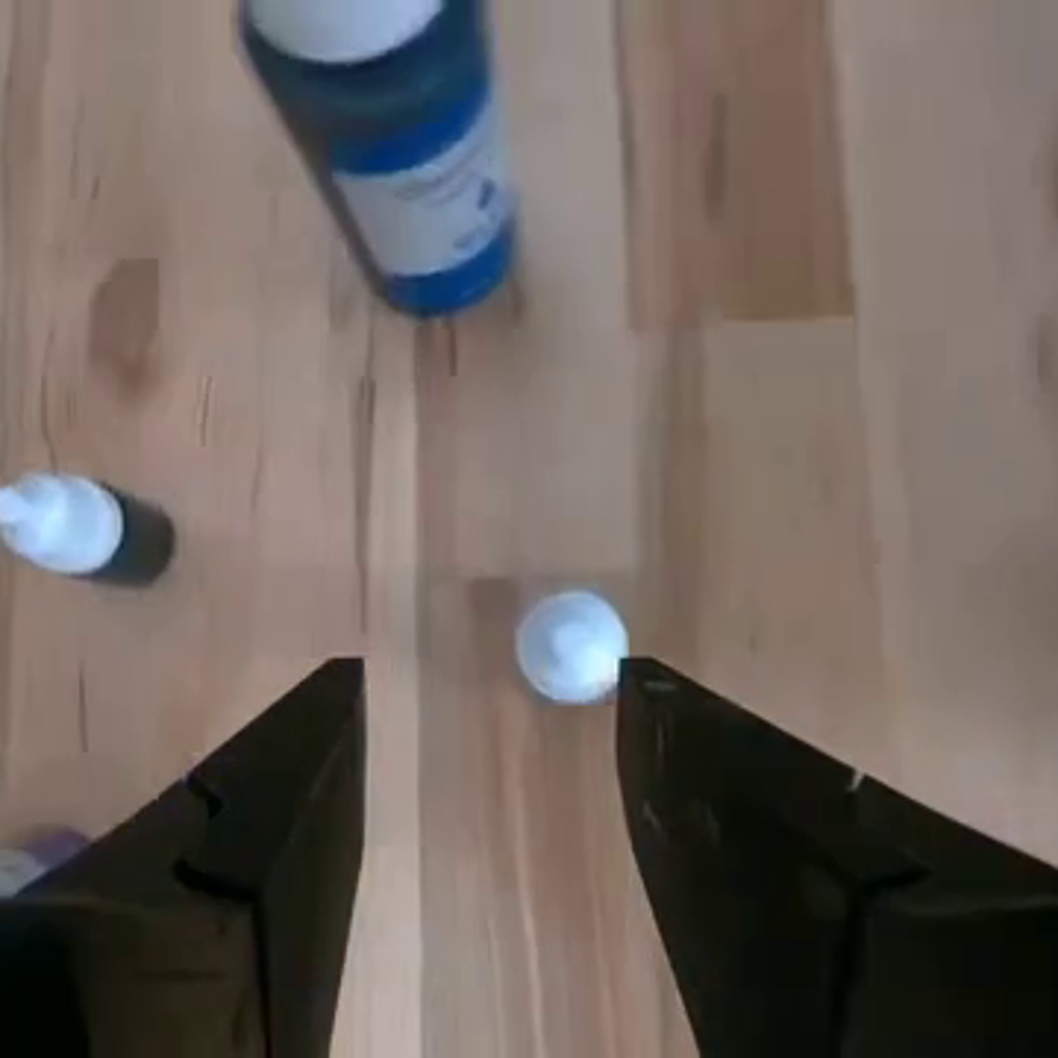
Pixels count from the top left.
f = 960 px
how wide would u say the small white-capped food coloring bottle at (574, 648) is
Looks like 18 mm.

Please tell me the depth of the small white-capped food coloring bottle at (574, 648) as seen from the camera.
Somewhere near 148 mm.

